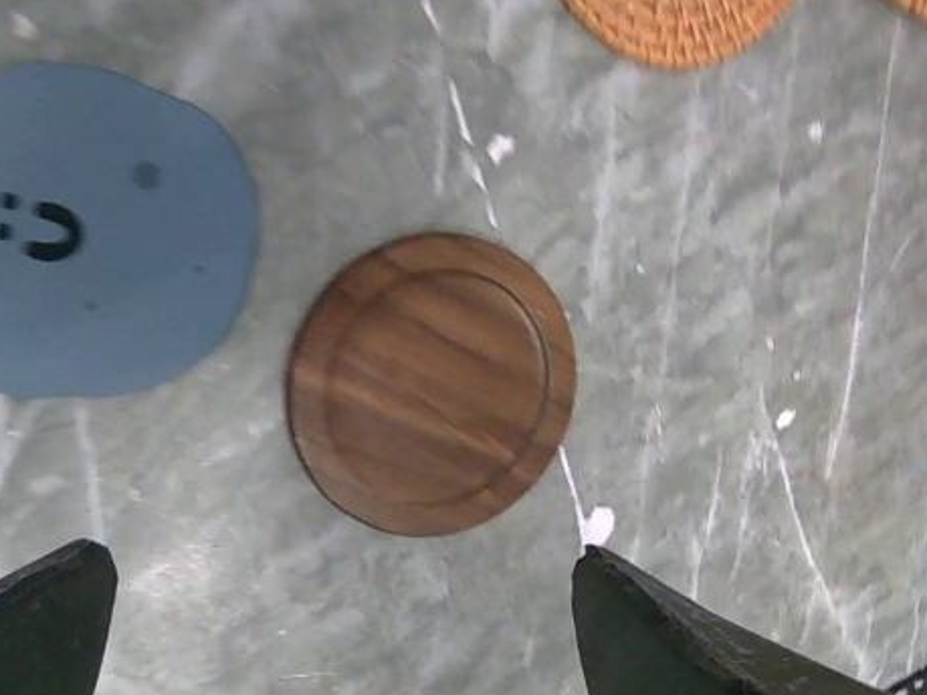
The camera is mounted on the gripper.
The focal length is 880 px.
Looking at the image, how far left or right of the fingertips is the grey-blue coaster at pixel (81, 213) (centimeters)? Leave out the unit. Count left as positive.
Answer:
6.9
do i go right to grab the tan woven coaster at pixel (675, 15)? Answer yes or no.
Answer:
yes
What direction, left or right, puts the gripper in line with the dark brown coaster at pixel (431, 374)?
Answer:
right
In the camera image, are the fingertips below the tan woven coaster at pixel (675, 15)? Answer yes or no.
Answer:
yes
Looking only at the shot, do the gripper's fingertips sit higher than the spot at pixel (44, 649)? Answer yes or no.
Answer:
yes
